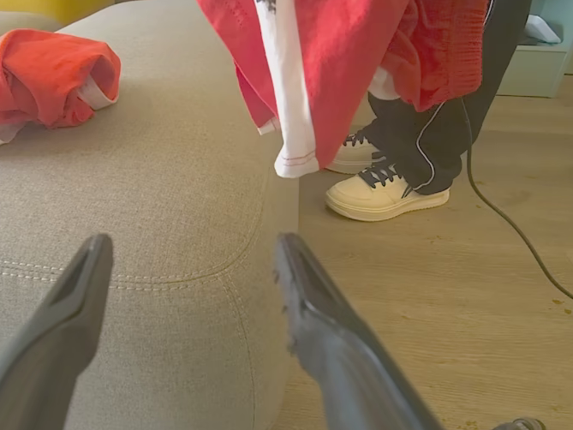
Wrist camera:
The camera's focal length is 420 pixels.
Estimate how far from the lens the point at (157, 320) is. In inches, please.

12.0 inches or so.

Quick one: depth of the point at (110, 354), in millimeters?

308 millimeters or so.

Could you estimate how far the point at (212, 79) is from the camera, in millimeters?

That's 539 millimeters.

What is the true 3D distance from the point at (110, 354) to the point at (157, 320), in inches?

Close to 1.9 inches.

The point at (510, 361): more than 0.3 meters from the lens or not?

Yep.

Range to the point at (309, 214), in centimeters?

Somewhere near 99.2 centimeters.

